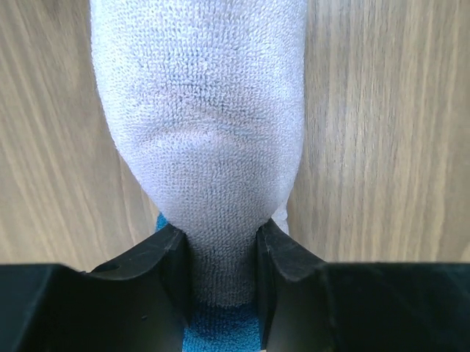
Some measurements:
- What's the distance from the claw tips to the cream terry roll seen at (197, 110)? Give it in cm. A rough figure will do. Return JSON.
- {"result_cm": 7}
